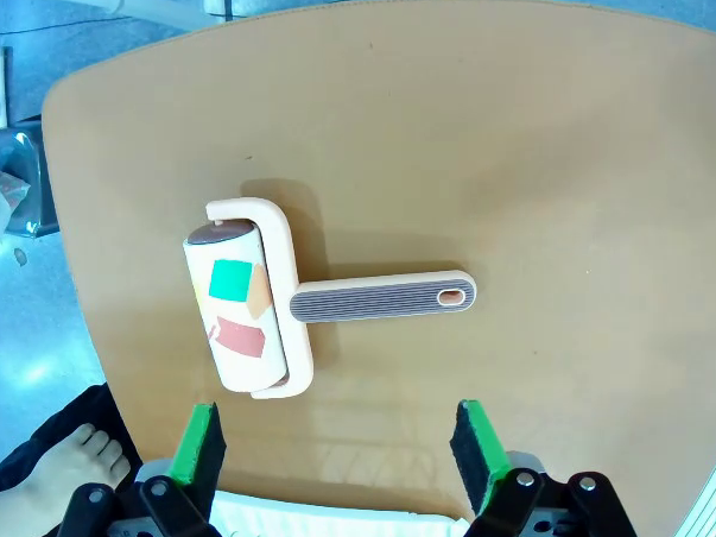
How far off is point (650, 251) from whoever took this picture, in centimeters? Roughly 21.4 centimetres.
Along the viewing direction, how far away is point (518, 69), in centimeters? Roughly 19.1 centimetres.
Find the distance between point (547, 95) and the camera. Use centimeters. Roughly 19.3 centimetres.
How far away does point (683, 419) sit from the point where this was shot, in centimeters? Roughly 25.2 centimetres.
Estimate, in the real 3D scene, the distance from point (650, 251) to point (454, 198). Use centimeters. Roughly 12.5 centimetres.
